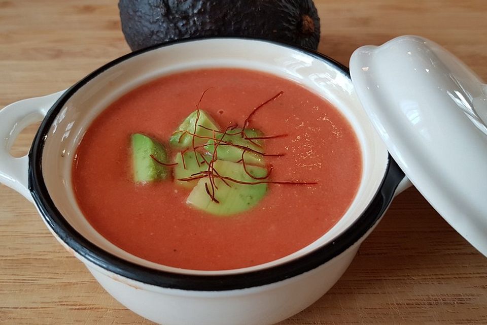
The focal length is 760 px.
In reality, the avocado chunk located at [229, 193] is 23 mm wide.
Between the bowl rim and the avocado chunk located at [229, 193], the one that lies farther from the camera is the avocado chunk.
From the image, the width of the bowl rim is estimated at 124 mm.
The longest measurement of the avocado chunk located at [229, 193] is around 35 mm.
